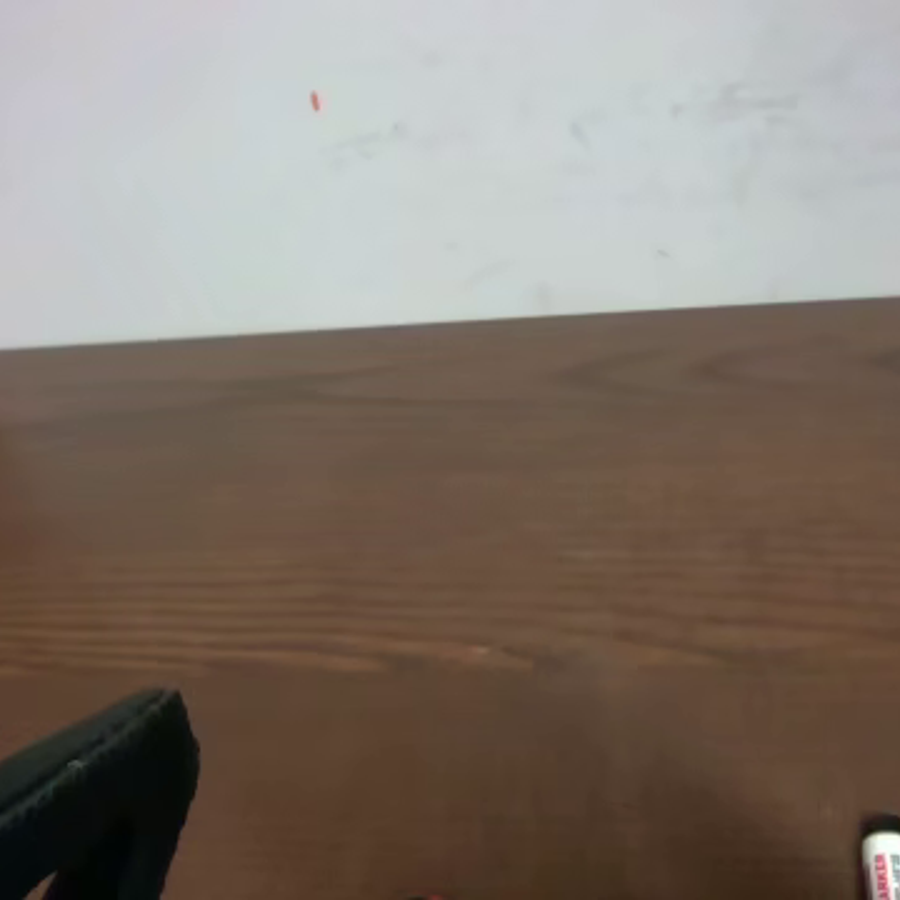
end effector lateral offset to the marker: 97 mm right
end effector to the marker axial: 93 mm
